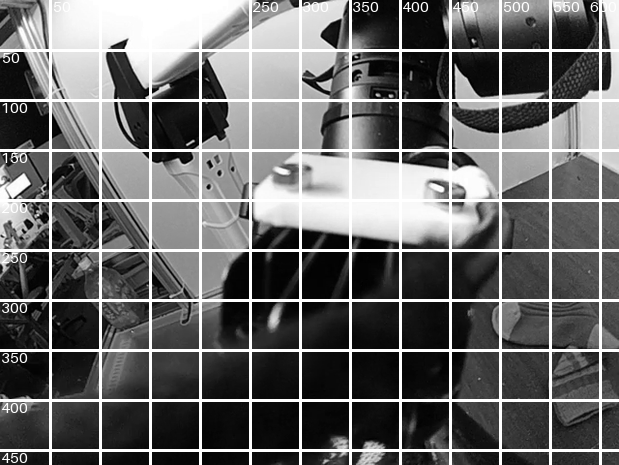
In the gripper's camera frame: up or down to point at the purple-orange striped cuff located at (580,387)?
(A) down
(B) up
(A) down
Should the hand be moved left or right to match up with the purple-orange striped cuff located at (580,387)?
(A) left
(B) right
(B) right
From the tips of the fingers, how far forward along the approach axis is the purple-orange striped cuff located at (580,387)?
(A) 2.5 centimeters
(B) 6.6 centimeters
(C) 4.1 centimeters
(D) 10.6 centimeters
(D) 10.6 centimeters
